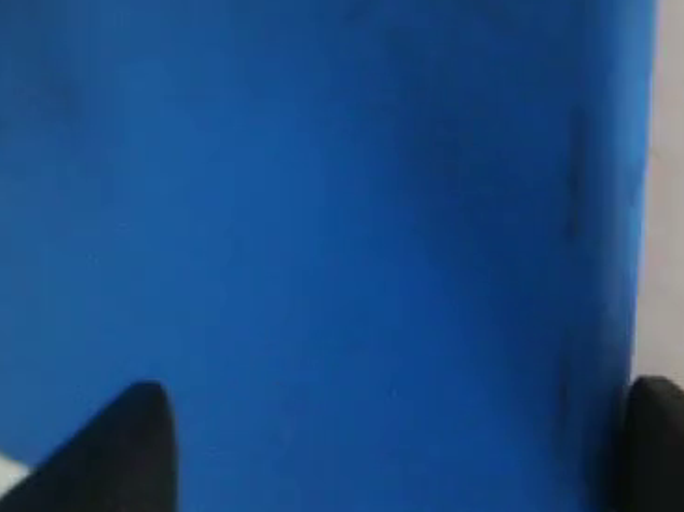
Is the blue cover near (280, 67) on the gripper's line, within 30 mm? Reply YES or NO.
NO
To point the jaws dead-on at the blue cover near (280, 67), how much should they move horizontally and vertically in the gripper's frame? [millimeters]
left by 15 mm, then up by 44 mm
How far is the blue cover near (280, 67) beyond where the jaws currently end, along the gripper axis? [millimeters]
26 mm
